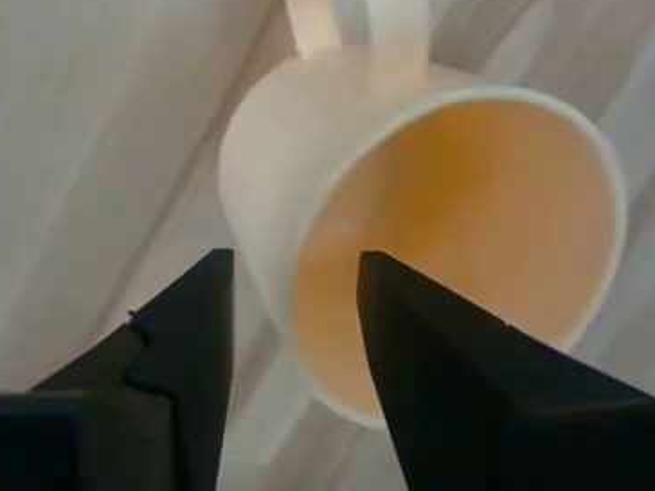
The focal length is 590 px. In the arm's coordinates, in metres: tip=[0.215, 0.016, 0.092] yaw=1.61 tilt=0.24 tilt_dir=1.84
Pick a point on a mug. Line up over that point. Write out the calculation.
Mug: pixel (403, 159)
Spot straight below the gripper: (295, 269)
Error right in the image: about 0.051 m
Error up in the image: about 0.004 m
Image right, in the arm's axes = (cos(yaw), sin(yaw)) = (cos(1.61), sin(1.61)) = (-0.039, 0.999)
Image up, in the arm's axes = (-sin(yaw), cos(yaw)) = (-0.999, -0.039)
Move = error right * image right + error up * image up = 0.051 * (-0.039, 0.999) + 0.004 * (-0.999, -0.039) = (-0.006, 0.051) m
Target = tip + move = (0.215, 0.016) + (-0.006, 0.051) = (0.209, 0.067) m
Distance to move = sqrt((-0.006)^2 + 0.051^2) = 0.051 m
Already lined up (within 0.02 m)? 0.051 >= 0.02, so no
